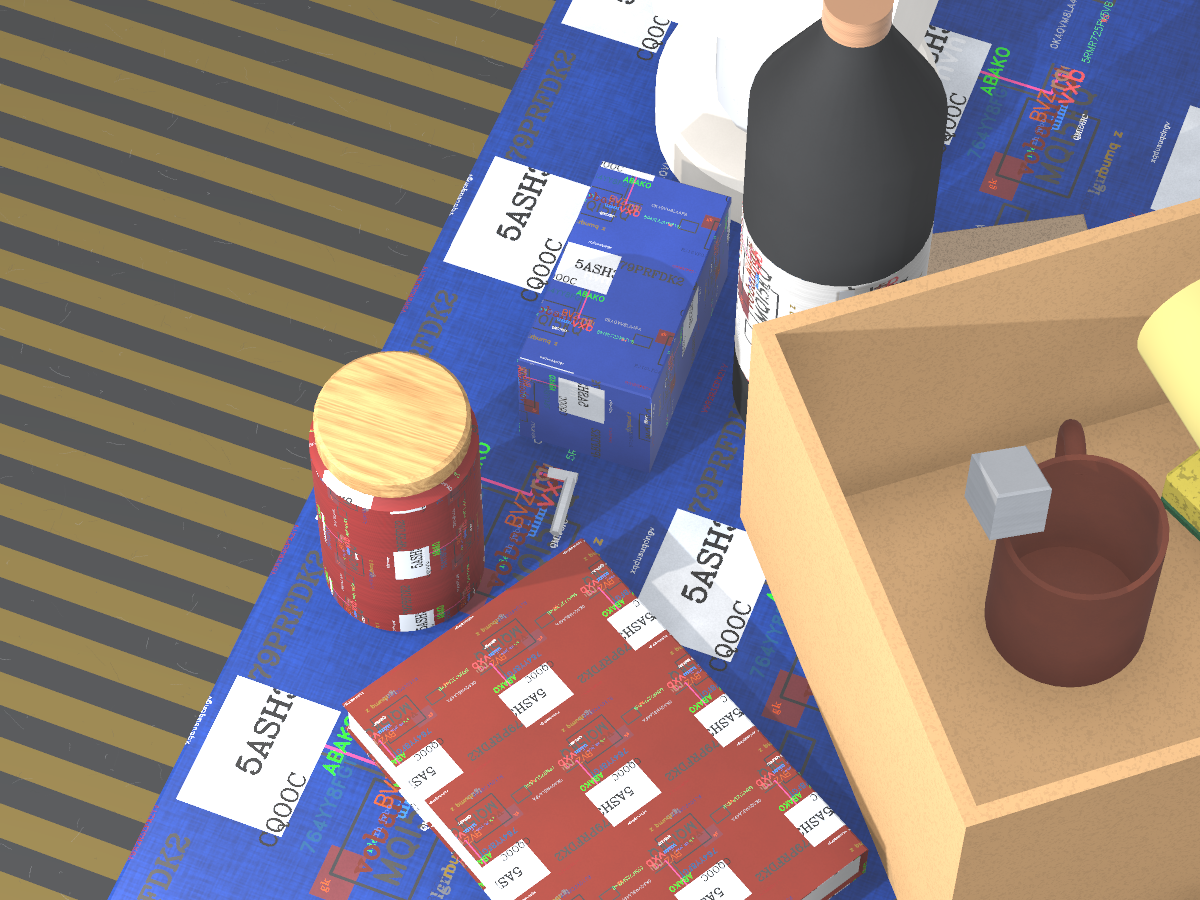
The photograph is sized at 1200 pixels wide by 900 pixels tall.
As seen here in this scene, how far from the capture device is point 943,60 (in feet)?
6.572

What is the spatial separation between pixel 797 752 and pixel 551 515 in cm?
17.2

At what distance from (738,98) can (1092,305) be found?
0.233 meters

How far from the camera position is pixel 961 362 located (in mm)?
1791

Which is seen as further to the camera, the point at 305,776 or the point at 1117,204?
the point at 1117,204

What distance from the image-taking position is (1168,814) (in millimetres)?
1650

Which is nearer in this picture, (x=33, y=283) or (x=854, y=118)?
(x=854, y=118)

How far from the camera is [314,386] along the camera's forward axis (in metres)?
2.663

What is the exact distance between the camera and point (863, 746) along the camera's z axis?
173.7 cm

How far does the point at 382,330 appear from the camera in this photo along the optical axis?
8.816 ft

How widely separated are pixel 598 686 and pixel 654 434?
13.8 cm

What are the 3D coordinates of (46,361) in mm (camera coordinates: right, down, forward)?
(-384, -61, 2673)

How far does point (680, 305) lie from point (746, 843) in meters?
0.267

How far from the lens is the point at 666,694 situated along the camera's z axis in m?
1.783

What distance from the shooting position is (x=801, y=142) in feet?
5.493

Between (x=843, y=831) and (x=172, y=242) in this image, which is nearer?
(x=843, y=831)

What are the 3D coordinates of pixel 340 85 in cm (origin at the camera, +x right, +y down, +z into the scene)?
(-18.8, -26.4, 279.6)

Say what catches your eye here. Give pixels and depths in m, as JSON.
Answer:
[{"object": "book", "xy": [594, 756], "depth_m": 1.767}, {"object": "block", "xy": [1007, 492], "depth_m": 1.724}]
